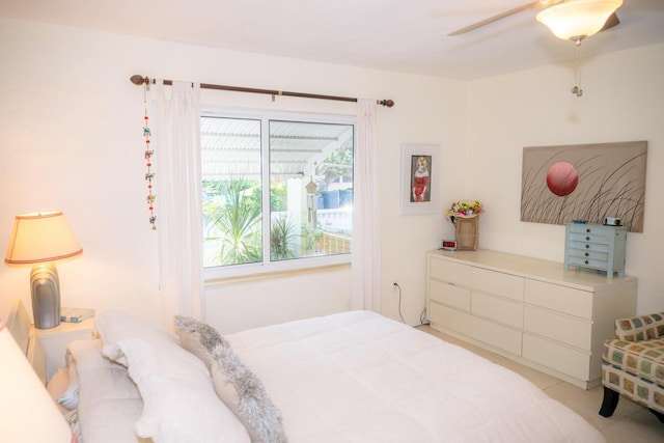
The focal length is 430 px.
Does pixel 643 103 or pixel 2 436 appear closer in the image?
pixel 2 436

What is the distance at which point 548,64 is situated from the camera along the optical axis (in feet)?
12.5

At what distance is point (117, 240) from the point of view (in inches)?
119

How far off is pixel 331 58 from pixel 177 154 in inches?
57.6

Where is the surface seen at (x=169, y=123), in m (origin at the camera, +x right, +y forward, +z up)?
(-1.15, 3.07, 0.69)

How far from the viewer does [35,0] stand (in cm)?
233

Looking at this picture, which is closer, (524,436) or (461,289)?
(524,436)

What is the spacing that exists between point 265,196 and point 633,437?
9.81 ft

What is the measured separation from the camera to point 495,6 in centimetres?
244

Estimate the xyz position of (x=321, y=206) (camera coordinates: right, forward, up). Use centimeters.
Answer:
(-10, 396, 13)

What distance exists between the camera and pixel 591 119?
11.8 feet

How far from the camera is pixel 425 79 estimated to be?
4258mm

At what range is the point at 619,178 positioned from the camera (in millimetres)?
3406

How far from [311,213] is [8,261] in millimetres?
2229

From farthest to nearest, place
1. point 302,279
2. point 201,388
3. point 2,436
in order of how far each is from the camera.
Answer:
1. point 302,279
2. point 201,388
3. point 2,436

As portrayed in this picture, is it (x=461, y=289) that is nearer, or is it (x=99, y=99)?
(x=99, y=99)

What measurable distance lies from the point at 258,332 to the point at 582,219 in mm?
2828

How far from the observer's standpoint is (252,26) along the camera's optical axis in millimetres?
2766

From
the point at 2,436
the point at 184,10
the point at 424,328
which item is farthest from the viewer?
the point at 424,328

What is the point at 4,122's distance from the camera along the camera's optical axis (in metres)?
2.65

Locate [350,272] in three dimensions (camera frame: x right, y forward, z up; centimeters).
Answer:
(17, 401, -47)

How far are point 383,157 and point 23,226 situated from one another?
2831mm

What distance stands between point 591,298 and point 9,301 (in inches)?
153
